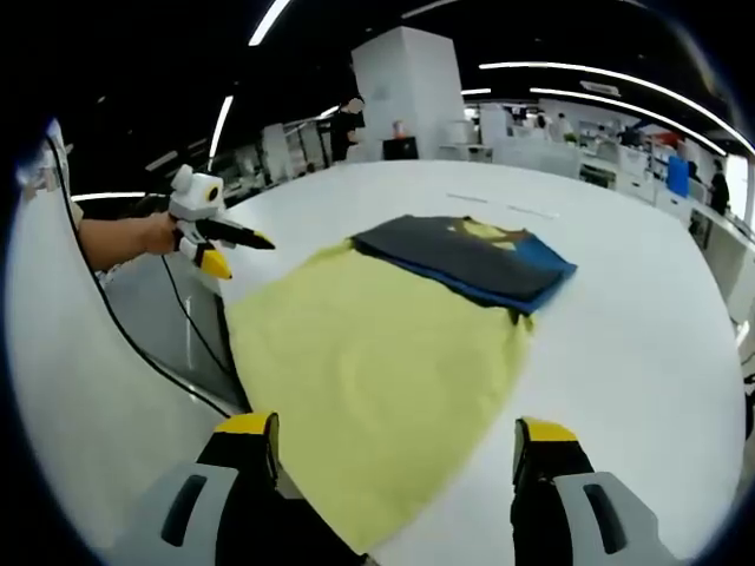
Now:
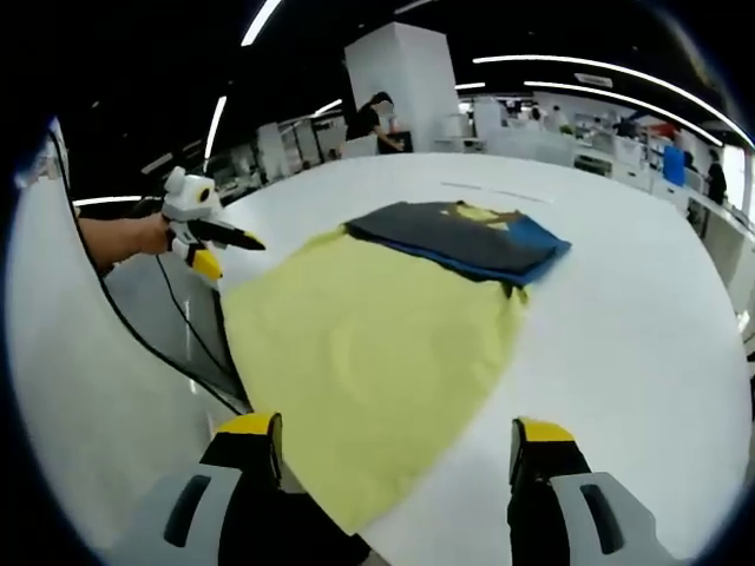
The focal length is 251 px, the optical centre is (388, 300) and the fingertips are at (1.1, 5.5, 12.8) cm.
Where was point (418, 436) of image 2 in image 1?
[424, 462]
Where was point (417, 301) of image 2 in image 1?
[424, 325]
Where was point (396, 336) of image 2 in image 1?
[404, 361]
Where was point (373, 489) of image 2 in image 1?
[379, 510]
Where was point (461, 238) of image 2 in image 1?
[468, 259]
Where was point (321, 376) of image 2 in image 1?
[328, 396]
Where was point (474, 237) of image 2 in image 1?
[481, 258]
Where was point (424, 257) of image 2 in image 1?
[431, 278]
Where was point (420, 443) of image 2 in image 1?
[426, 467]
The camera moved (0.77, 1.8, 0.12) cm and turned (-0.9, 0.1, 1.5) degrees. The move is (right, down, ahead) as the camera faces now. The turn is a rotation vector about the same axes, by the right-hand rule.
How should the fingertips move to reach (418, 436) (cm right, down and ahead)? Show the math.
Match in image 1: (424, 462)
Lens distortion: too large to triangulate
Depth by eye ≈ 13.7 cm
Right of the camera ≈ 1.8 cm
Down from the camera ≈ 8.4 cm
Offset = (right, down, depth) - fingertips = (1.8, 8.4, 13.7) - (1.1, 5.5, 12.8) = (0.7, 2.9, 0.9) cm
Would closing now pinch that exact spot? no
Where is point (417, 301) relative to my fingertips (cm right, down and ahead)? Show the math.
Match in image 1: (424, 325)
Lens distortion: small
Without the rotation = (424, 325) rotated by (0.9, -0.1, -1.5) degrees = (424, 320)
Parallax in y = 320 - 301 = 19 px
Pixels from centre = 320 - 300 = 20 px
Depth = (focal length × move down - pixels from centre × move ahead) / parallax = (251 × 1.8 - 20 × 0.12) / 19 = (451.8 - 2.4) / 19 = 449.4 / 19 = 23.7 cm
Right of the camera = (x - centre x) × depth / focal length = (417 - 388) × 23.7 / 251 = 2.7 cm
Down from the camera = (y - centre y) × depth / focal length = (301 - 300) × 23.7 / 251 = 0.1 cm
Offset = (right, down, depth) - fingertips = (2.7, 0.1, 23.7) - (1.1, 5.5, 12.8) = (1.6, -5.4, 10.9) cm
Would closing now pinch that exact spot? no
